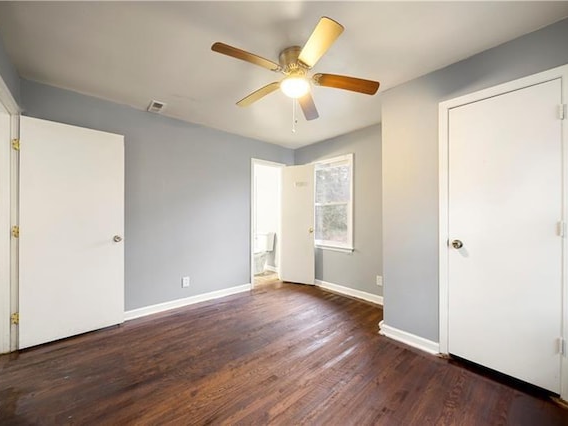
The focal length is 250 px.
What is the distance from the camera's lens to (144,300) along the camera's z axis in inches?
119

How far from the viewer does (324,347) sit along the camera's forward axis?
7.45ft

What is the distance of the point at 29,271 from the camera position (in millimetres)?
2278

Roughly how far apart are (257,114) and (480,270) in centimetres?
274

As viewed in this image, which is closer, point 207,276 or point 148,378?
point 148,378

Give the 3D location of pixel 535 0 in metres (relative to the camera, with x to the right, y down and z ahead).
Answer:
(1.47, -1.24, 1.43)

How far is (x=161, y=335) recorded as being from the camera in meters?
2.53

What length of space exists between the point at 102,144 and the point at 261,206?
3.54 m

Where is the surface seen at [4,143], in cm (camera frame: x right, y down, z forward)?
(-238, -59, 222)

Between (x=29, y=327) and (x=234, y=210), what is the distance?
7.91 ft

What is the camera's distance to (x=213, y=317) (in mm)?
2943

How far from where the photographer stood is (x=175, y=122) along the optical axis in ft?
10.8

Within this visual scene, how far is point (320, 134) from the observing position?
3874mm

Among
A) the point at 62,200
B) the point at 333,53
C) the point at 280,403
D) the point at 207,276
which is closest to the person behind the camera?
the point at 280,403

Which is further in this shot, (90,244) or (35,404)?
(90,244)

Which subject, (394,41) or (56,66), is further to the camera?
(56,66)

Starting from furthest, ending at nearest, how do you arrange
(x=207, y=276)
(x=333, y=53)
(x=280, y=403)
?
(x=207, y=276) → (x=333, y=53) → (x=280, y=403)

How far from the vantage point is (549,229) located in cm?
161

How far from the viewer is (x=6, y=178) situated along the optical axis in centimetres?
222

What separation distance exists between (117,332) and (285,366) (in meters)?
1.80

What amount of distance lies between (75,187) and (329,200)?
128 inches

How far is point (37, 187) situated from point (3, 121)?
588 mm

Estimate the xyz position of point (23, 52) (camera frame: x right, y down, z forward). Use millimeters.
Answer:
(-2004, -1237, 1999)
